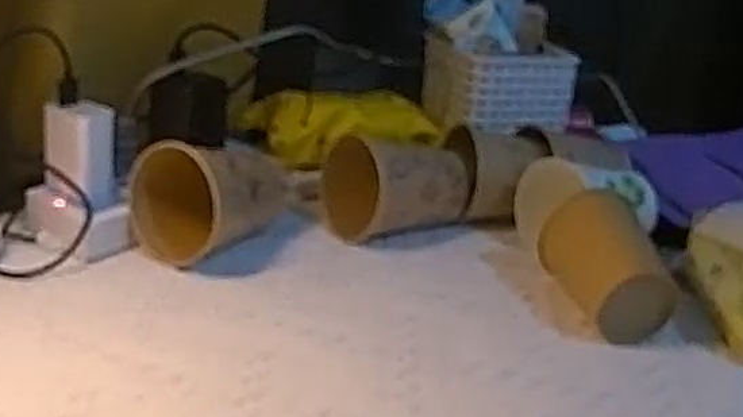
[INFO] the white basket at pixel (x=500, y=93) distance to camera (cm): 60.9
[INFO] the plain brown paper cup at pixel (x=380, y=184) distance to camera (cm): 54.7
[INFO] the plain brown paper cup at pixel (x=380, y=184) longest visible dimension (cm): 9.9
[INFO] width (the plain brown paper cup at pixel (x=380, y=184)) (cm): 5.7
